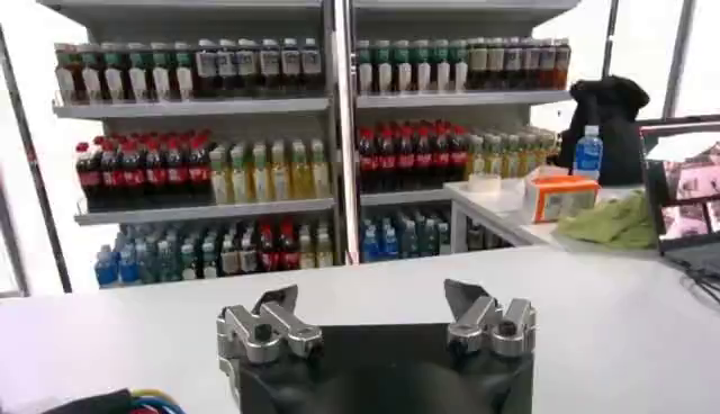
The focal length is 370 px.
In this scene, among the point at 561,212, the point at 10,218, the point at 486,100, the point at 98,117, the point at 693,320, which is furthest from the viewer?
the point at 10,218

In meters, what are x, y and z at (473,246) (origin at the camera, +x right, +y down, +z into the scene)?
(0.441, 0.133, 1.518)

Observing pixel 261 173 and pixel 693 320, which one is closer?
pixel 693 320

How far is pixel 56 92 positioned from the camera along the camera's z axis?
4.073ft

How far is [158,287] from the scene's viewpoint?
0.591 meters

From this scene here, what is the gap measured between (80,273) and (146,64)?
1.329 m

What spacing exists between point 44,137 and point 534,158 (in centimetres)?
223.9

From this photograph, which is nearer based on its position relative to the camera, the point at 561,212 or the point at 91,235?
the point at 561,212

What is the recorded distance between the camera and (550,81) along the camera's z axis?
148.3 centimetres

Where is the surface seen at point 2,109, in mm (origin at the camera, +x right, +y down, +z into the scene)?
(-1672, -482, 1708)

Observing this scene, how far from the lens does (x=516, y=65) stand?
1417 millimetres

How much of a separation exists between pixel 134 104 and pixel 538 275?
1.307 metres

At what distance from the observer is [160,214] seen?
4.213ft

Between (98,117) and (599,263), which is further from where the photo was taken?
(98,117)

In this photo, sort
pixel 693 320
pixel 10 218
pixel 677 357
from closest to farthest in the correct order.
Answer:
pixel 677 357, pixel 693 320, pixel 10 218

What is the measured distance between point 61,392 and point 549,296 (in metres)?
0.605

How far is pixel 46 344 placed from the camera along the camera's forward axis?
0.455 m

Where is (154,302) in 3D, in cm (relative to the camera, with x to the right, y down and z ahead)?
(-31.2, 13.0, 54.8)

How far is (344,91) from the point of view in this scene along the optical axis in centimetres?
118.7

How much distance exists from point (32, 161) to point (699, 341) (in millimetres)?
1589

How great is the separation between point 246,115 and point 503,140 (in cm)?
106.6

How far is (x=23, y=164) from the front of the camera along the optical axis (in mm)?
1776

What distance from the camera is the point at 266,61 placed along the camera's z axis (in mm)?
1285
